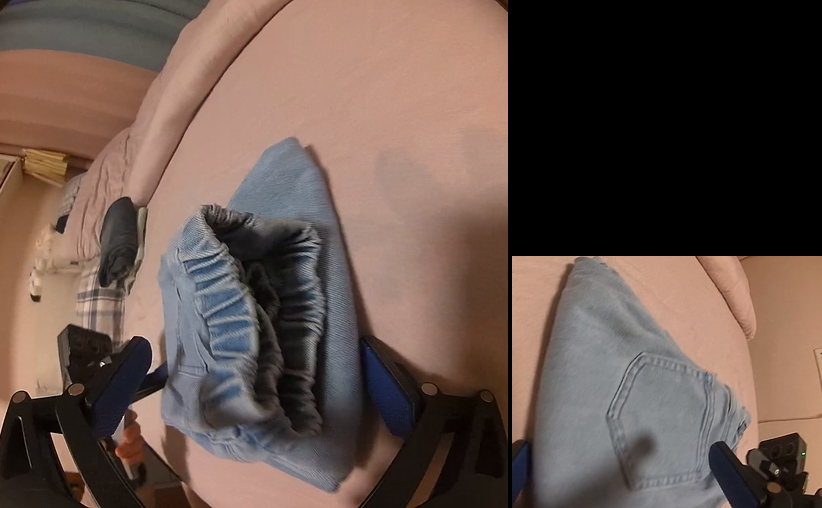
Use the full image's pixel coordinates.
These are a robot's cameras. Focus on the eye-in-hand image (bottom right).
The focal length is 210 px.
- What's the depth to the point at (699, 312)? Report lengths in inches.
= 14.6
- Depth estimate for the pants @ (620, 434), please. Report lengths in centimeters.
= 13.1
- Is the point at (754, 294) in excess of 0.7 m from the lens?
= Yes.
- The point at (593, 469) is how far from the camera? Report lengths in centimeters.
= 11.0
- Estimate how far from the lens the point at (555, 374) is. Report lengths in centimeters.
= 10.2
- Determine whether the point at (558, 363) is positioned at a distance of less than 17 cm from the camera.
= Yes.
